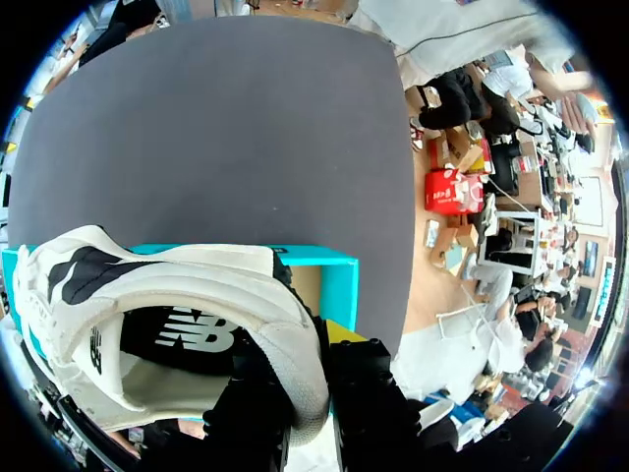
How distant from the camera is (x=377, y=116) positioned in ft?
1.343

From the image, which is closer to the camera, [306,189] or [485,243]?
[306,189]

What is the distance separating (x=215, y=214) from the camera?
13.42 inches

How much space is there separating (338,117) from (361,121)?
55 millimetres

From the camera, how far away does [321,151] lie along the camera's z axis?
0.383 m

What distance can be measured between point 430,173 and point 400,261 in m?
1.189

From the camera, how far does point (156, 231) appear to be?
31.0 cm

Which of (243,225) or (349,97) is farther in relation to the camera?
(349,97)

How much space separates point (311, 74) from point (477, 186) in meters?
1.420

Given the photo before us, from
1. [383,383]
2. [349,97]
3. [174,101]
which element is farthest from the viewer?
[349,97]

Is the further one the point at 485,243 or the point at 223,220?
the point at 485,243

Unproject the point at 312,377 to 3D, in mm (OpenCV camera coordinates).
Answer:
(0, 50, 65)

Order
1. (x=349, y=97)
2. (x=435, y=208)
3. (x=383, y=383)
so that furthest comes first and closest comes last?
(x=435, y=208)
(x=349, y=97)
(x=383, y=383)

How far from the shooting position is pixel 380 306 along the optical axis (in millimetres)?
451

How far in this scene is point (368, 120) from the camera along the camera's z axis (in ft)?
1.325

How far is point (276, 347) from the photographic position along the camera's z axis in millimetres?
67

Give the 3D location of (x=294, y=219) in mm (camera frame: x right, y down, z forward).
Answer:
(-34, -39, 380)

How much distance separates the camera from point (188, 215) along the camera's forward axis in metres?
0.327

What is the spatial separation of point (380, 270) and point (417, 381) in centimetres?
204.8

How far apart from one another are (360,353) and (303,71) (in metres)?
0.513

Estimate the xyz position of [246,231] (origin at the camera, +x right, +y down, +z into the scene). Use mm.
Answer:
(-119, -17, 359)

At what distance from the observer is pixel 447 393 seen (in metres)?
1.710

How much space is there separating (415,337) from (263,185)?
1.758m
